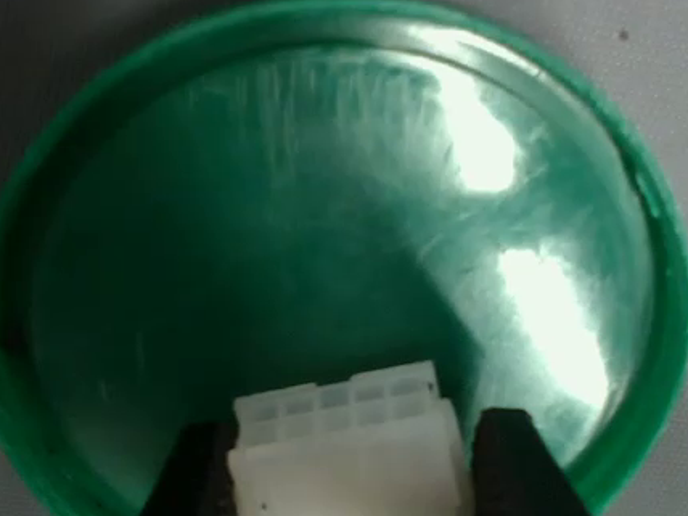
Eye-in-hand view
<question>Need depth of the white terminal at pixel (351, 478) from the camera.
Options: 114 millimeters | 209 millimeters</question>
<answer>114 millimeters</answer>
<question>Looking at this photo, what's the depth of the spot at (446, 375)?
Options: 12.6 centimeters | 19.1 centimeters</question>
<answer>12.6 centimeters</answer>
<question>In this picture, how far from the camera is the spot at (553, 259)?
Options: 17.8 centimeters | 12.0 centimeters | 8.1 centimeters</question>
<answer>12.0 centimeters</answer>
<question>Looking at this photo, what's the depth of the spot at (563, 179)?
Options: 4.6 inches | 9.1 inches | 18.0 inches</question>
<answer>4.6 inches</answer>
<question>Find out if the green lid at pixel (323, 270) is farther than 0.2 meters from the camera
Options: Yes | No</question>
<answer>No</answer>
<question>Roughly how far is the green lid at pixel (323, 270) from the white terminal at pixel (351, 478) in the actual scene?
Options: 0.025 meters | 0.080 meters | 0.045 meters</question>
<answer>0.025 meters</answer>
